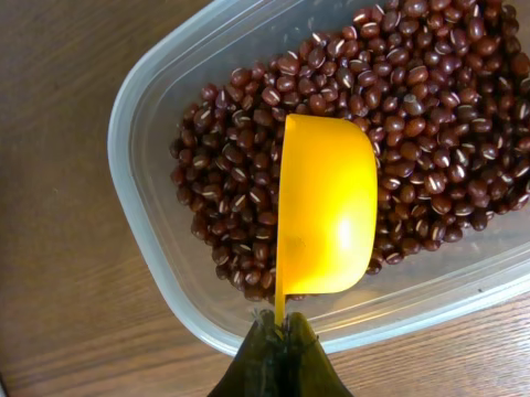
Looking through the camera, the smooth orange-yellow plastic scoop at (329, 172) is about 10.0 cm away.
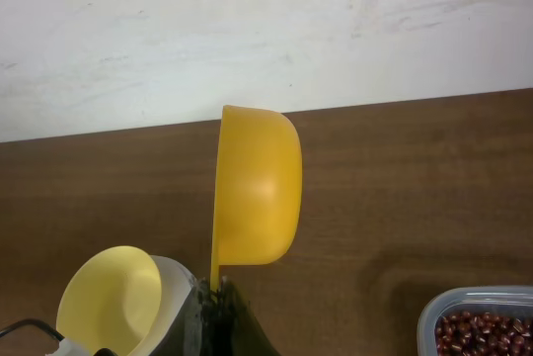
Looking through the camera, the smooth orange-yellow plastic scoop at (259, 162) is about 9.9 cm away.
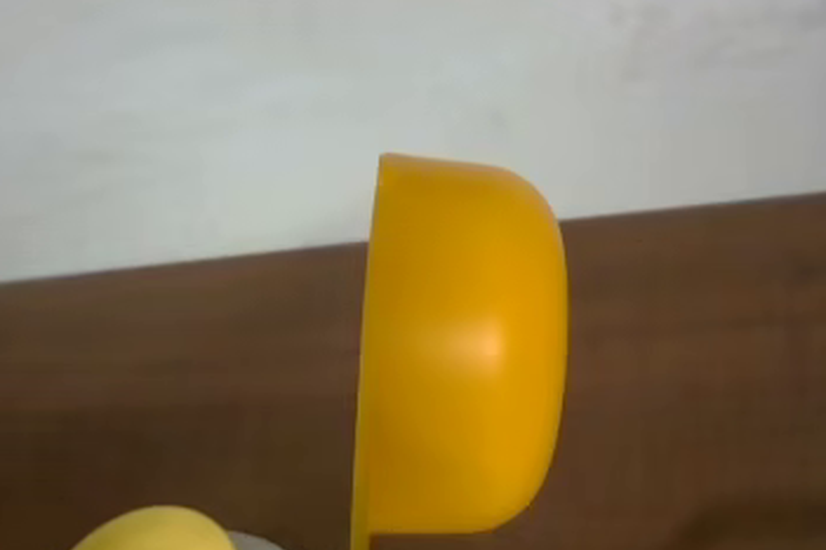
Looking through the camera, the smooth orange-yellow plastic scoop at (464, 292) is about 9.9 cm away.
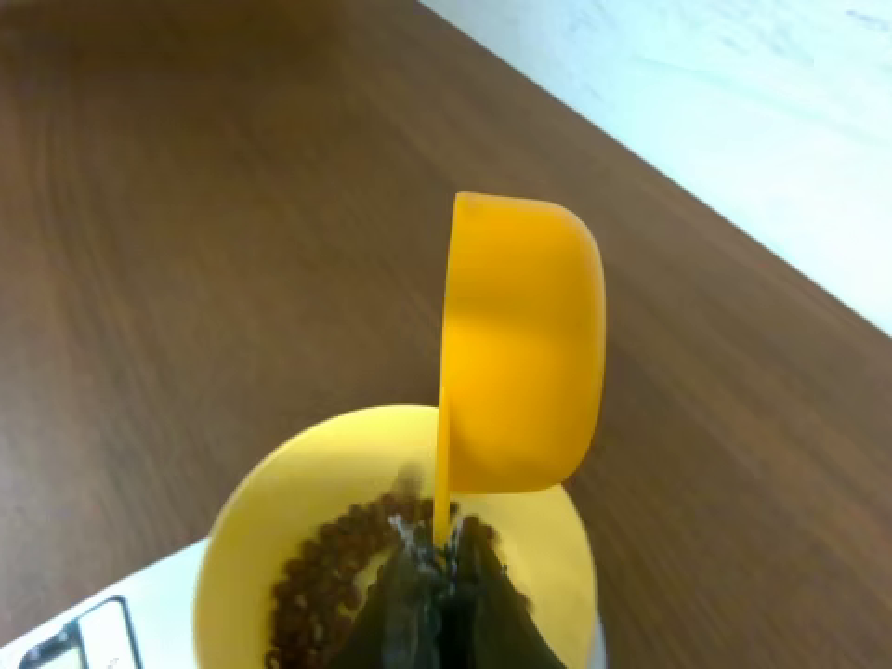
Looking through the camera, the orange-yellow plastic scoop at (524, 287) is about 10.1 cm away.
